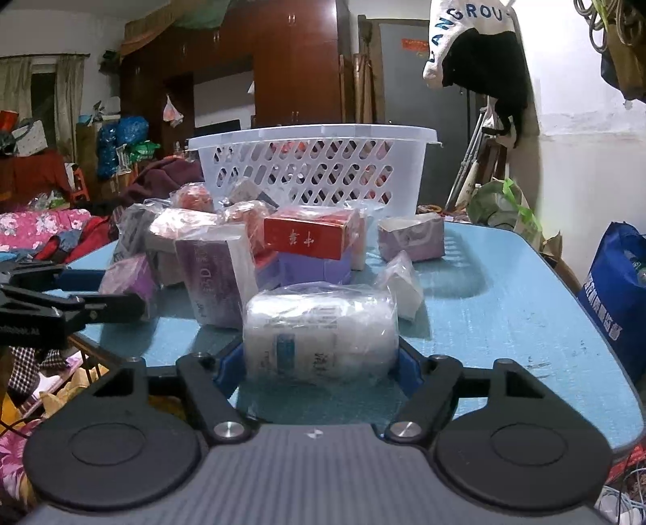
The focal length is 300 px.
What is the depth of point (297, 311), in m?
0.12
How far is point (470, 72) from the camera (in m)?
0.92
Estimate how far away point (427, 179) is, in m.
2.49
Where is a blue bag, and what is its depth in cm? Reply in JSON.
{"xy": [131, 128], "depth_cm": 241.8}
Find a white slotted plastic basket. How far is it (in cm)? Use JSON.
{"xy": [321, 164], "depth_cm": 29.2}
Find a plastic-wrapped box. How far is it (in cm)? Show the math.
Pixel: (315, 332)
Edge pixels: (243, 337), (397, 329)
Apparent size = √((397 - 243)² + (337 - 329)²) = 154 px
Physical size ≈ 6.3 cm
Depth = focal length × physical size / apparent size = 300 × 6.3 / 154 = 12.3 cm
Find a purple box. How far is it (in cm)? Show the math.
Pixel: (299, 268)
Edge pixels: (280, 270), (350, 265)
Apparent size = √((350 - 280)² + (270 - 265)²) = 70 px
Physical size ≈ 5.4 cm
Depth = focal length × physical size / apparent size = 300 × 5.4 / 70 = 23.1 cm
